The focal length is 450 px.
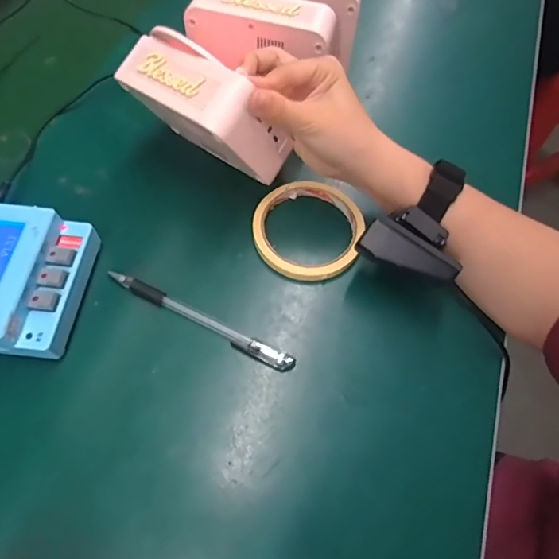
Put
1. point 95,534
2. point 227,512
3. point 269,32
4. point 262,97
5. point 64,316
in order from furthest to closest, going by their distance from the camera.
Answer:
point 227,512, point 95,534, point 269,32, point 64,316, point 262,97

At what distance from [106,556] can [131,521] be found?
3.4 centimetres

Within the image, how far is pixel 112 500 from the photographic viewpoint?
1.473ft

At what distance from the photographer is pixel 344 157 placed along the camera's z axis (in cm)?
32.3

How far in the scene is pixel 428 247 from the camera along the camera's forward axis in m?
0.309

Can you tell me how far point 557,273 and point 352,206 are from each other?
16.3 centimetres

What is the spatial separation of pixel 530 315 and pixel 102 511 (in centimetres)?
41.7

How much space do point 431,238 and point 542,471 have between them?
0.276 m

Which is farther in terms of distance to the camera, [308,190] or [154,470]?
[154,470]

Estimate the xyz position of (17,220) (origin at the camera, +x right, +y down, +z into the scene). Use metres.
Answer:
(-0.190, -0.044, 0.325)

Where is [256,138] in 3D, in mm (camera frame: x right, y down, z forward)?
(-17, -106, 328)

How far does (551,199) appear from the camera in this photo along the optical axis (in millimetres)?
1436

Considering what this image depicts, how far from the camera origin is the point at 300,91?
33.5 centimetres

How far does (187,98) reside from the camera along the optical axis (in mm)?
302

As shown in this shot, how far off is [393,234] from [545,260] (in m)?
0.114

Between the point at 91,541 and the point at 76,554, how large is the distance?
0.015 metres

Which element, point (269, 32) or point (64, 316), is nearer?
point (64, 316)

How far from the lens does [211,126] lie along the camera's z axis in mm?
291

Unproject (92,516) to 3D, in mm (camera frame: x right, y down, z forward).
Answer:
(-173, 219, 434)

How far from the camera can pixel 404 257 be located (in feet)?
1.024

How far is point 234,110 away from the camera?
29.5cm

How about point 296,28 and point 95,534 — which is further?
point 95,534

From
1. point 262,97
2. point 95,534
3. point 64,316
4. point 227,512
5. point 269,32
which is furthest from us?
point 227,512
